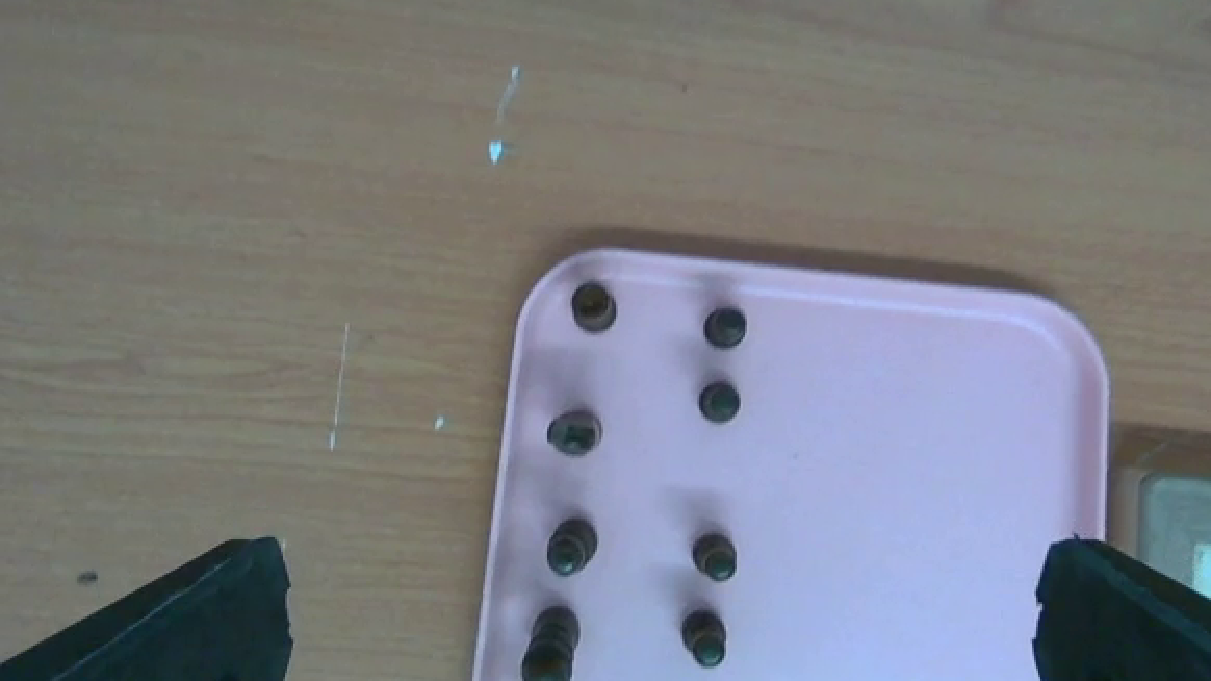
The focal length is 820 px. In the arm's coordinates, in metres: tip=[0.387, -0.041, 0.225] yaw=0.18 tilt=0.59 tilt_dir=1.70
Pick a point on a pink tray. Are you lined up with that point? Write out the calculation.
Pink tray: pixel (899, 469)
Spot straight below the gripper: (644, 481)
Offset right in the picture: about 0.095 m
Offset up in the picture: about 0.004 m
Picture right, in the arm's axes = (cos(yaw), sin(yaw)) = (cos(0.18), sin(0.18)) = (0.984, 0.179)
Picture up, in the arm's axes = (-sin(yaw), cos(yaw)) = (-0.179, 0.984)
Move = offset right * picture right + offset up * picture up = 0.095 * (0.984, 0.179) + 0.004 * (-0.179, 0.984) = (0.093, 0.021) m
New position = tip + move = (0.387, -0.041) + (0.093, 0.021) = (0.480, -0.020) m
Distance to move = sqrt(0.093^2 + 0.021^2) = 0.095 m
Lined up (within 0.02 m)? 0.095 >= 0.02, so no
